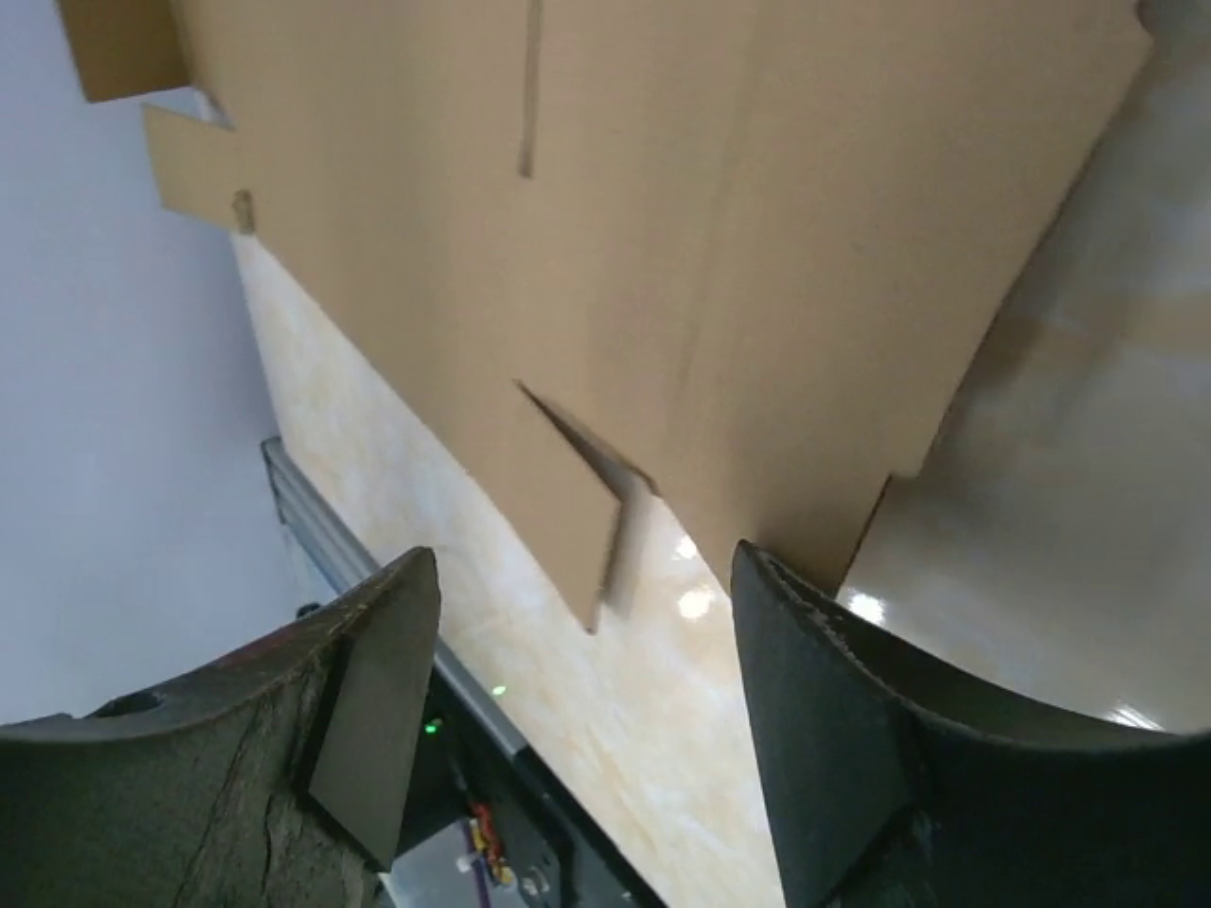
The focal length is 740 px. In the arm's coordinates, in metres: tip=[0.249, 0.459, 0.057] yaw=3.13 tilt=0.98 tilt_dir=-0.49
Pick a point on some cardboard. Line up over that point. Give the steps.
Cardboard: at (738, 227)
Going straight down, the gripper lands at: (717, 504)
Error right in the picture ≈ -0.002 m
Error up in the picture ≈ 0.061 m
Picture right, in the arm's axes = (cos(yaw), sin(yaw)) = (cos(3.13), sin(3.13)) = (-1.000, 0.012)
Picture up, in the arm's axes = (-sin(yaw), cos(yaw)) = (-0.012, -1.000)
Move = error right × picture right + error up × picture up = -0.002 × (-1.000, 0.012) + 0.061 × (-0.012, -1.000) = (0.001, -0.061) m
Goal = tip + move = (0.249, 0.459) + (0.001, -0.061) = (0.250, 0.398) m
Distance to move = √(0.001² + (-0.061)²) = 0.061 m
Already lined up (within 0.02 m)? 0.061 ≥ 0.02, so no
